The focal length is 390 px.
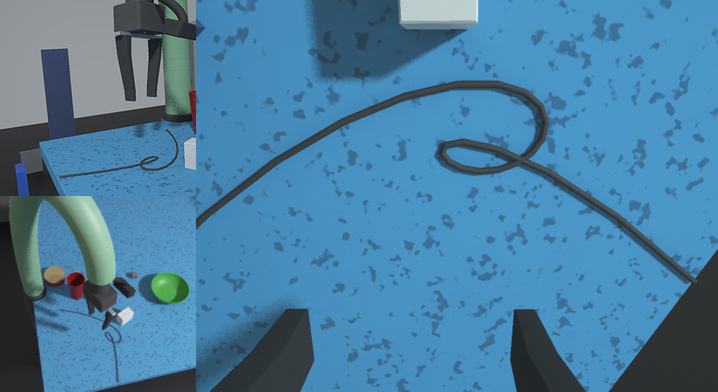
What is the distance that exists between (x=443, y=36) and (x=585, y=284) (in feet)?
0.55

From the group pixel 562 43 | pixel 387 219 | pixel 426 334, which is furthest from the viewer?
pixel 426 334

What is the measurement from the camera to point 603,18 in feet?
0.63

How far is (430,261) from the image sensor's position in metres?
0.23

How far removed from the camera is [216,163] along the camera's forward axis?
0.21m

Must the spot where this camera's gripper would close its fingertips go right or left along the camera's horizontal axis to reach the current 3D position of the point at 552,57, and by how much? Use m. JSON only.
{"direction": "right", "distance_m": 0.061}

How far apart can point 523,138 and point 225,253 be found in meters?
0.18

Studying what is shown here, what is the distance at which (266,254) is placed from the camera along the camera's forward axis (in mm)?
225

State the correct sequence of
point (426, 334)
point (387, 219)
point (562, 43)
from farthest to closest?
1. point (426, 334)
2. point (387, 219)
3. point (562, 43)

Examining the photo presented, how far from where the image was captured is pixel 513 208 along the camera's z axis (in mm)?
223

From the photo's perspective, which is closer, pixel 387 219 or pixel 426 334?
pixel 387 219

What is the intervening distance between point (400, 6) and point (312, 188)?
11.1 cm

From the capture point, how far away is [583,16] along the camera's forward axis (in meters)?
0.19

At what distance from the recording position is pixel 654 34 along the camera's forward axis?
0.20 metres

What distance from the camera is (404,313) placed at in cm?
24.4

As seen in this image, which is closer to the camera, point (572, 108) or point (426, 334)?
point (572, 108)

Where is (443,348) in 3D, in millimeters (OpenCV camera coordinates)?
(-9, 99, 255)

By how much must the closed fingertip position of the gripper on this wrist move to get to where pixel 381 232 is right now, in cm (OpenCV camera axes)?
(-2.9, -2.2, 10.3)

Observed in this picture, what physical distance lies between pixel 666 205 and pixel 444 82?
146 mm

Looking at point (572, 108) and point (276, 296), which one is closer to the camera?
point (572, 108)

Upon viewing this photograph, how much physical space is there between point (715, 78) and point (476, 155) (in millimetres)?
130

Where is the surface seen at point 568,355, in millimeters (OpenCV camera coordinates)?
(74, 106, 262)

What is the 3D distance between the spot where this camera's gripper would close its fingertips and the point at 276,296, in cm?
14.9

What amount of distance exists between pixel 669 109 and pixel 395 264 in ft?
0.57

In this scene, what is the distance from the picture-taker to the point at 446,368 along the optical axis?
0.855ft

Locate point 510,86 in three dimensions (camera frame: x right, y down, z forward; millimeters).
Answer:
(27, -55, 197)

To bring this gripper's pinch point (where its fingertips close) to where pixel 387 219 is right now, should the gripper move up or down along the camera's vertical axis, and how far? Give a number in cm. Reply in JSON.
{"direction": "up", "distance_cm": 3.0}
